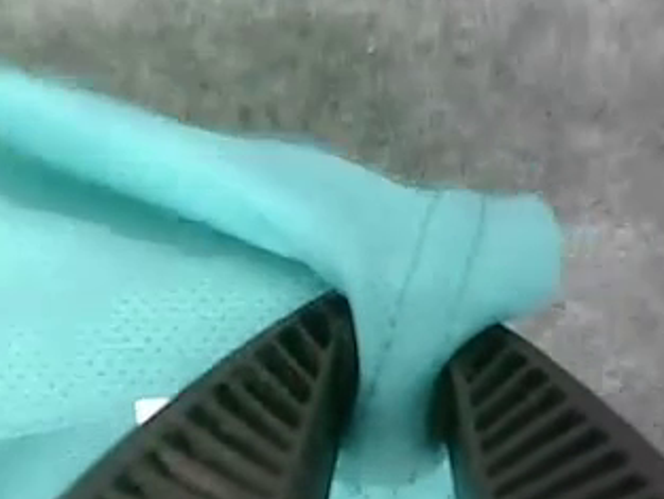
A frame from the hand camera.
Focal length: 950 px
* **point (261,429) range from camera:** 0.108 m.
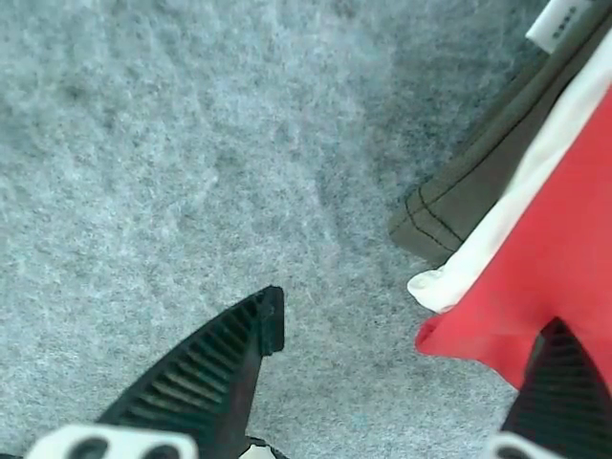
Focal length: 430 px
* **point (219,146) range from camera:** 0.151 m.
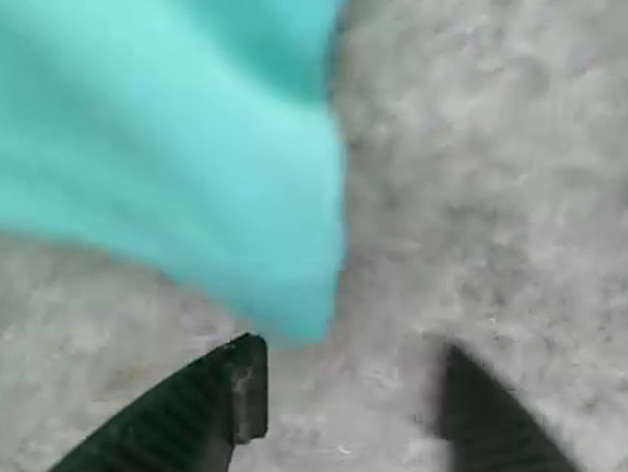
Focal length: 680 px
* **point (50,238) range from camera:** 0.119 m.
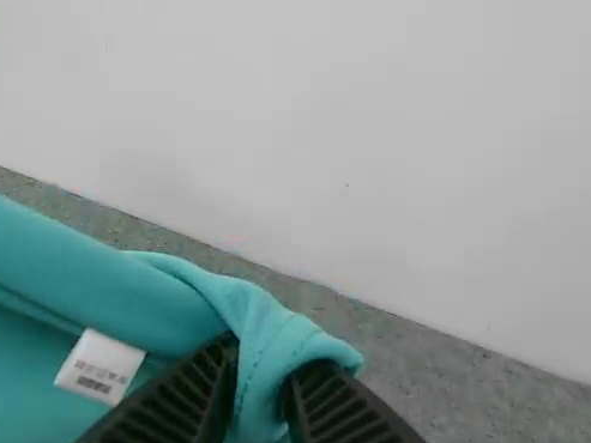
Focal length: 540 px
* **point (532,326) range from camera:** 0.634 m.
